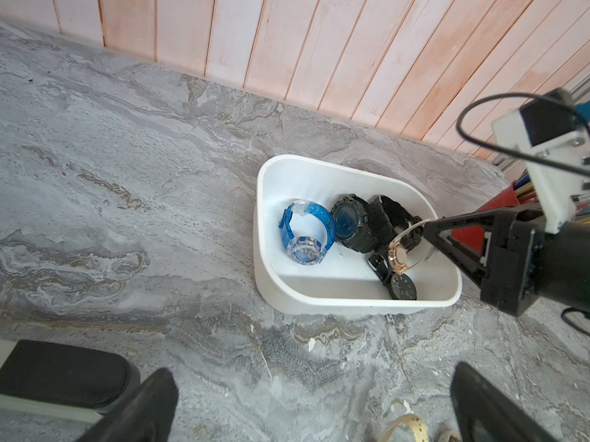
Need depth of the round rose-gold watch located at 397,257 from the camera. 33.3cm
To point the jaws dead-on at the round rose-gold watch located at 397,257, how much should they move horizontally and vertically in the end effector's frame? right: 10.1cm; down: 10.1cm
